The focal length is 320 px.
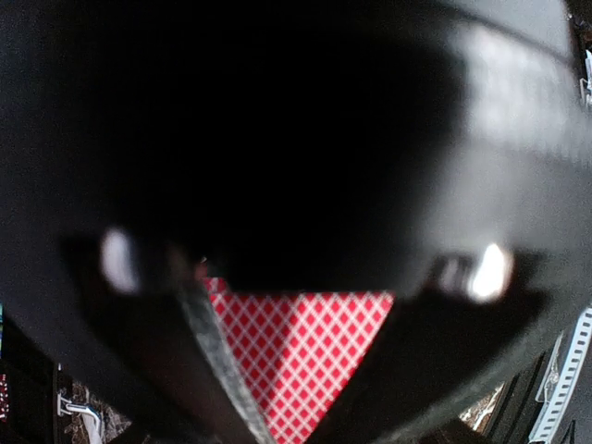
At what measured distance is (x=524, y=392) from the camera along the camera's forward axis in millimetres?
239

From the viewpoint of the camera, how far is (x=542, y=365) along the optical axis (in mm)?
240

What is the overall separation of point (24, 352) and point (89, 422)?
97 mm

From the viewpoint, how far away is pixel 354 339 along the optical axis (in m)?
0.071

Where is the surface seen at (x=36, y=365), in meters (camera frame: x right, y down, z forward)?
(-0.254, 0.144, 0.227)

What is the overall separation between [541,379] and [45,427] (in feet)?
1.723

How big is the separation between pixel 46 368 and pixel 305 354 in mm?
296

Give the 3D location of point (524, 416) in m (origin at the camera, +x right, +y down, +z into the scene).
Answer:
(0.262, 0.214, 0.236)

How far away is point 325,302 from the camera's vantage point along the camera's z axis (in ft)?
0.235

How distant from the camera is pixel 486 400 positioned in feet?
0.790

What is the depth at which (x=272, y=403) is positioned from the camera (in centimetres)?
6.9

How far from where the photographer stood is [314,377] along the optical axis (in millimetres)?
69

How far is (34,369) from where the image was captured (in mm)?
227

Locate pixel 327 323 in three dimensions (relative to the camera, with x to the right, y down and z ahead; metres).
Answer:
(0.009, 0.023, 0.071)

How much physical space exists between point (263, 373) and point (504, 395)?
12.55 inches

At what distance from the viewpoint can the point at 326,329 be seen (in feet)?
0.233
